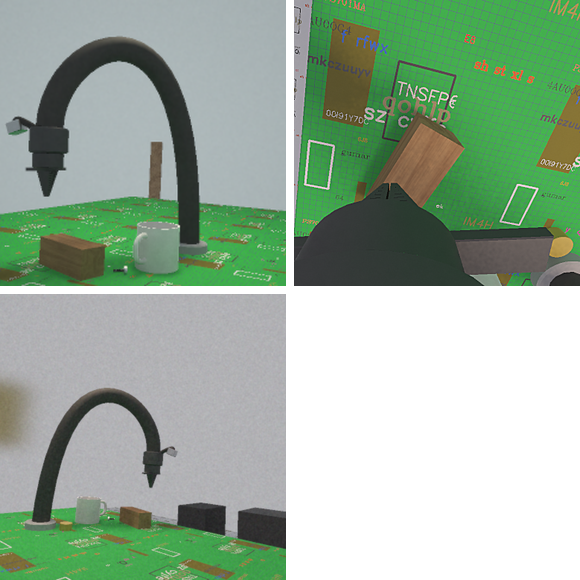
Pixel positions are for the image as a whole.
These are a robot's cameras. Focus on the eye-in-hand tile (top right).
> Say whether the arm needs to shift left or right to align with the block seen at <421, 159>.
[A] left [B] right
[B]
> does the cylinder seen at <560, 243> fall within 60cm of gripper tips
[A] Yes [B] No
[A]
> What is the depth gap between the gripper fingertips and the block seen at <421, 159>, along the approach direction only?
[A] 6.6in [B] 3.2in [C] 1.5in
[B]
